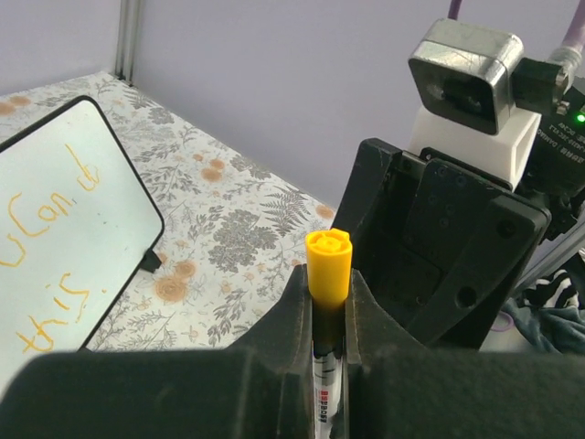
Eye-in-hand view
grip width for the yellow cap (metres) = 0.01
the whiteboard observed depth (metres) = 0.41
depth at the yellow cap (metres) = 0.10
